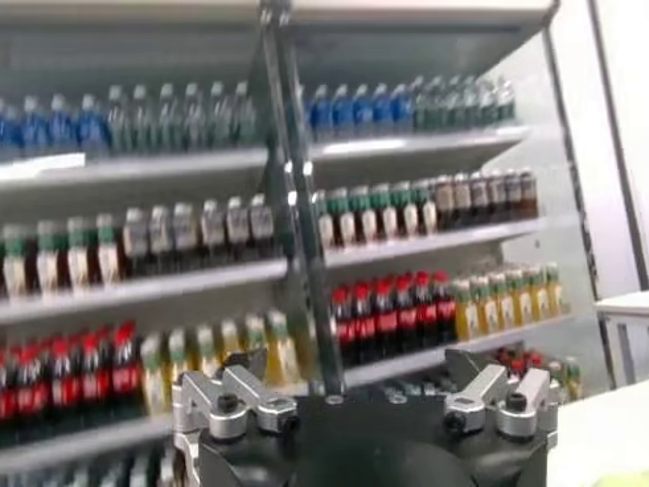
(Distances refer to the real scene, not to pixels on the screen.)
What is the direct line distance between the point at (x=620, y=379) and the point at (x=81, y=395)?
1.58 m
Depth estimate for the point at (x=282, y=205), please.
1.23 m
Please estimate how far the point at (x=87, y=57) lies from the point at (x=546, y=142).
1.50 m
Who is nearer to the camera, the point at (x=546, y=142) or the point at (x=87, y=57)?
The point at (x=87, y=57)
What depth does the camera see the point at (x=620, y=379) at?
1.34 m
